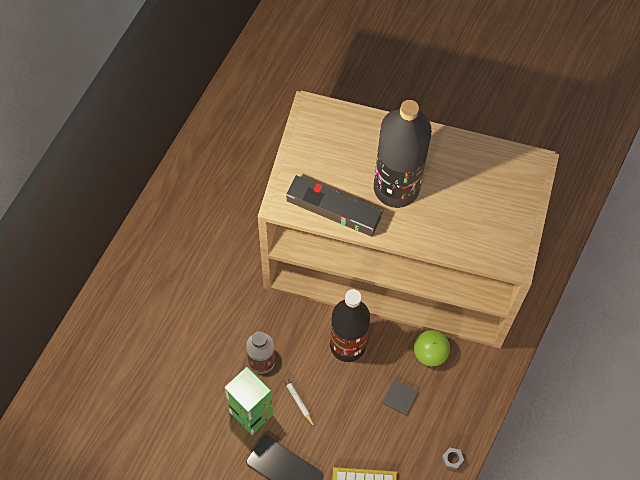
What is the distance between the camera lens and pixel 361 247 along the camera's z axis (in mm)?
2517

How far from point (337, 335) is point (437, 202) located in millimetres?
353

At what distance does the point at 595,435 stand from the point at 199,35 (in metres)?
1.671

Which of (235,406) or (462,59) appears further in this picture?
(462,59)

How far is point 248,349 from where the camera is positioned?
2.524 metres

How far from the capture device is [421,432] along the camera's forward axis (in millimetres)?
2581

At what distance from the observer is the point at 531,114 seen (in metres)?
2.864

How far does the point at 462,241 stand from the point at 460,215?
0.172 feet

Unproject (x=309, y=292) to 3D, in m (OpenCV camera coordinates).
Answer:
(-0.022, 0.112, 2.677)

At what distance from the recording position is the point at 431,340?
2.584 meters

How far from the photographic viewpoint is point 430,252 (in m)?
2.313

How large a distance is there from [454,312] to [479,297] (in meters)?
0.191

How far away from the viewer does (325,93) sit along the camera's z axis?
287.8 centimetres

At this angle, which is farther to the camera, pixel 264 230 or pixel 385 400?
pixel 385 400

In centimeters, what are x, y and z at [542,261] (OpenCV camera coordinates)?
(48.4, 4.7, 272.7)

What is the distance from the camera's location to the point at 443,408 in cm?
260.0

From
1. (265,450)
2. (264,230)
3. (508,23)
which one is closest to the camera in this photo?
(264,230)
